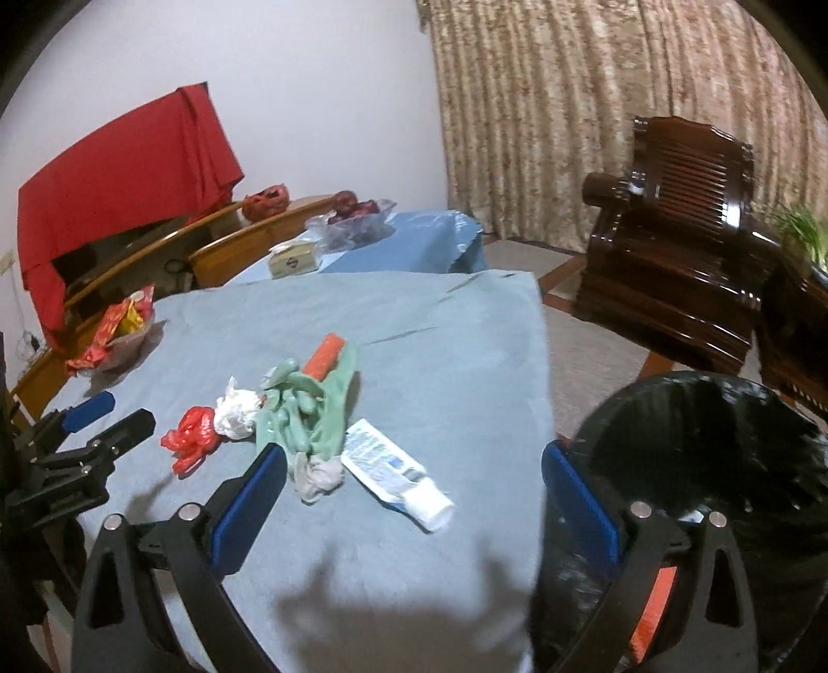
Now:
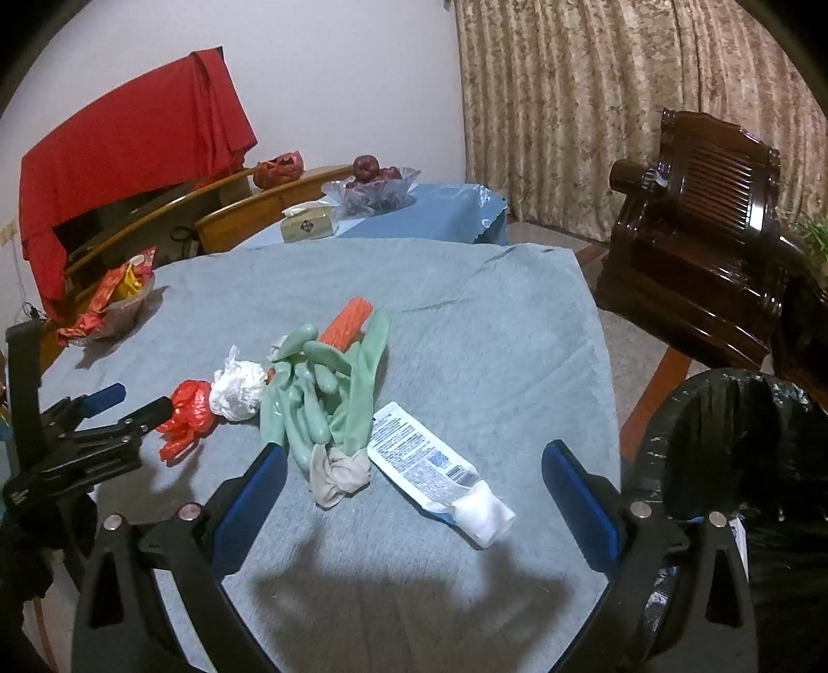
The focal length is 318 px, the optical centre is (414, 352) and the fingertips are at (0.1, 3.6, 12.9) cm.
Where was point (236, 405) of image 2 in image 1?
[237, 425]
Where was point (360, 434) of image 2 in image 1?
[334, 443]
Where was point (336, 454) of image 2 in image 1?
[315, 460]
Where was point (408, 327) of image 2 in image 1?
[377, 356]
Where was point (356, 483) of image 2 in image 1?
[331, 483]
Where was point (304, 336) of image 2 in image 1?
[289, 368]
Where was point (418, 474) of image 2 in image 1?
[380, 474]
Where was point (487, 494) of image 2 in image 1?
[431, 487]
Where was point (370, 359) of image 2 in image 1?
[342, 385]
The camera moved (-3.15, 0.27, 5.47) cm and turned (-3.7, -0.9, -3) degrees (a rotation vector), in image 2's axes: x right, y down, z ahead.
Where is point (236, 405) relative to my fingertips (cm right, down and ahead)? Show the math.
In image 1: (237, 425)
Lens distortion: too large to triangulate
Depth ≈ 23.8 cm
Right of the camera ≈ -15.1 cm
Down from the camera ≈ 4.4 cm
From the fingertips = (right, down, depth) − fingertips = (-15.1, 4.4, 23.8) − (0.1, 3.6, 12.9) = (-15.2, 0.8, 10.9) cm
Is that point where the fingertips would close? no
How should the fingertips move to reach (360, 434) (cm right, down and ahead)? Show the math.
In image 1: (334, 443)
Lens distortion: too large to triangulate
Depth ≈ 20.7 cm
Right of the camera ≈ -3.6 cm
Down from the camera ≈ 5.5 cm
From the fingertips = (right, down, depth) − fingertips = (-3.6, 5.5, 20.7) − (0.1, 3.6, 12.9) = (-3.7, 1.9, 7.8) cm
Is that point where the fingertips would close? no
